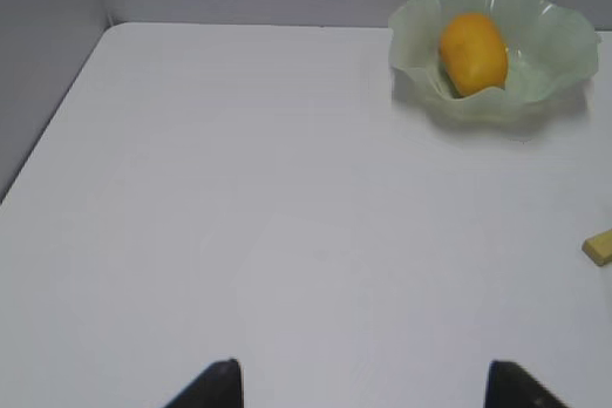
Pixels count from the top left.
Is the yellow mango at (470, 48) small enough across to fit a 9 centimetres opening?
yes
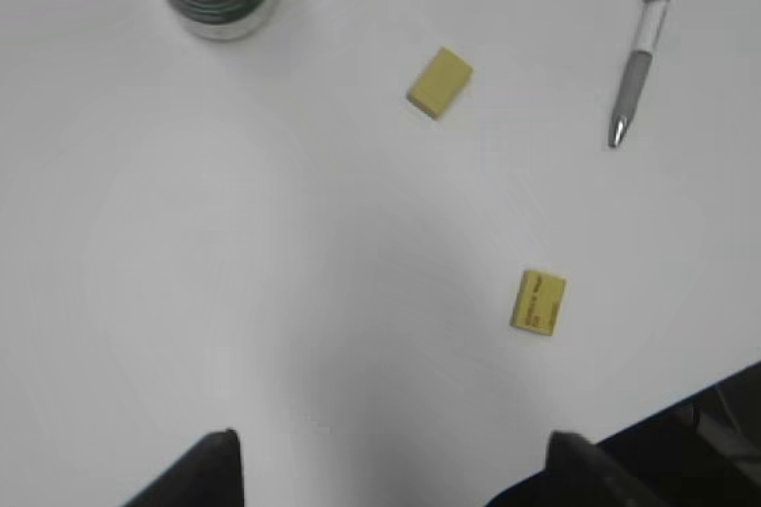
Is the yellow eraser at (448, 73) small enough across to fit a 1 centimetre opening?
no
